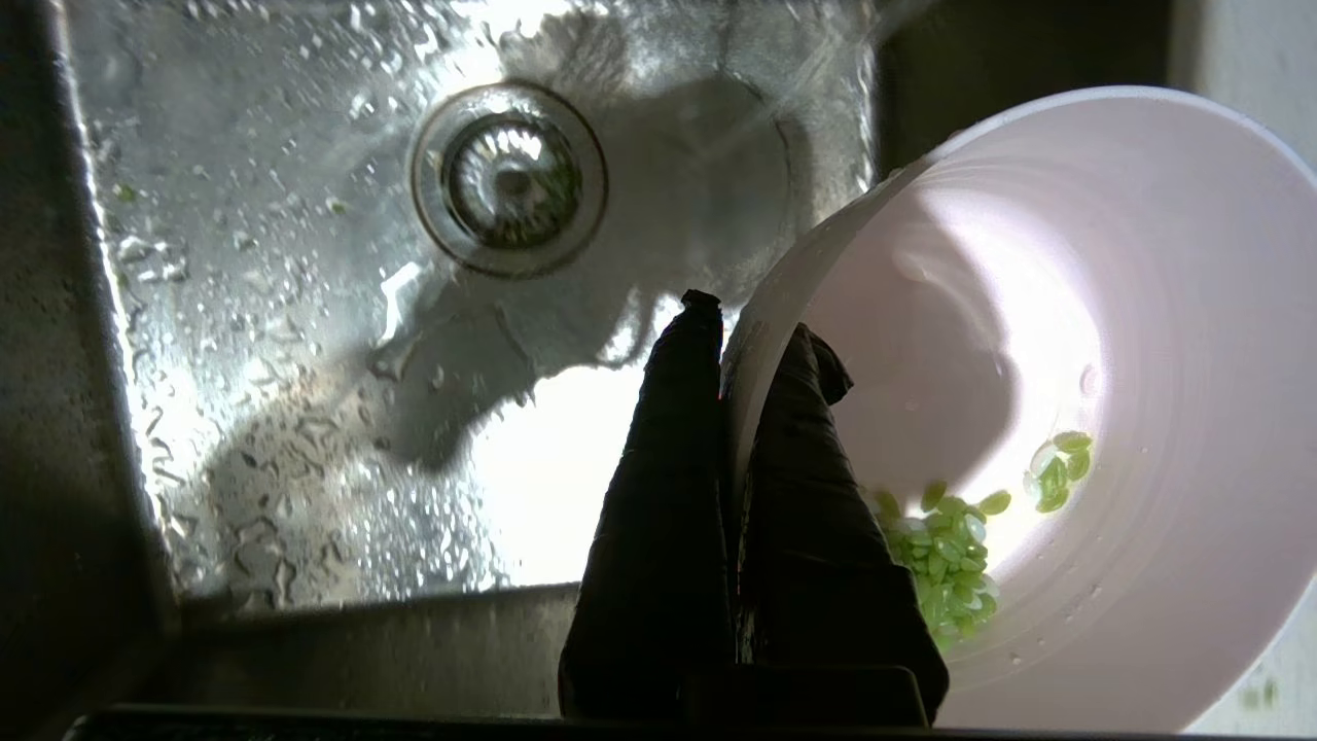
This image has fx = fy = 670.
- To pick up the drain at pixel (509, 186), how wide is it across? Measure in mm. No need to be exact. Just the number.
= 118
